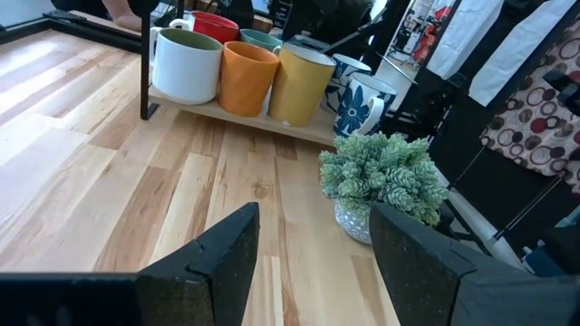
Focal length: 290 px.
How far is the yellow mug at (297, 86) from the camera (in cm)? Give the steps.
Actual size ≈ 8.3 cm
Endpoints: (275, 78), (322, 96)
Size in pixels = sqrt((322 - 275)^2 + (96 - 78)^2) = 50 px
Depth = focal length * actual size / size in pixels = 290 * 8.3 / 50 = 48.1 cm
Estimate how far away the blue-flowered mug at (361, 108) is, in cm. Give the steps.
Actual size ≈ 7.9 cm
Endpoints: (341, 100), (383, 118)
Size in pixels = sqrt((383 - 341)^2 + (118 - 100)^2) = 46 px
Depth = focal length * actual size / size in pixels = 290 * 7.9 / 46 = 49.8 cm
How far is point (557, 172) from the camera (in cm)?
186.3
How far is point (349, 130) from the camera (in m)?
0.516
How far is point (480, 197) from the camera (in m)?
2.351
